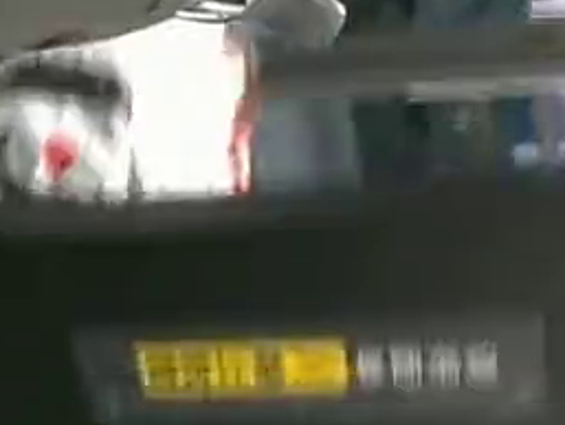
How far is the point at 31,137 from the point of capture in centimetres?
46.7

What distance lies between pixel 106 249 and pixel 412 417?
0.14 m

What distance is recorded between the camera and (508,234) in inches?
13.28

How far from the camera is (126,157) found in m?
0.51

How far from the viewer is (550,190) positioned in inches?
13.34

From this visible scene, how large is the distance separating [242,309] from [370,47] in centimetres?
162.0

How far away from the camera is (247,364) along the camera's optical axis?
1.265ft

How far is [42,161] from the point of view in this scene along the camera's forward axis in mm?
466

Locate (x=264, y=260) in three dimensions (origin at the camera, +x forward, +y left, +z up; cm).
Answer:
(36.5, 0.5, -1.8)

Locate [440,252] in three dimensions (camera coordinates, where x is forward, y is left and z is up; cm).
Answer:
(34.6, -6.0, -1.5)

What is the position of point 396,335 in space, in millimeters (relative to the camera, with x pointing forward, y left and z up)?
(365, -45, -48)

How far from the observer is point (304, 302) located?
1.209ft

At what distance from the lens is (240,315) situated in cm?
37.7

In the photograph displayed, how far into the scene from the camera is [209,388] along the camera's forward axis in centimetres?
39.4
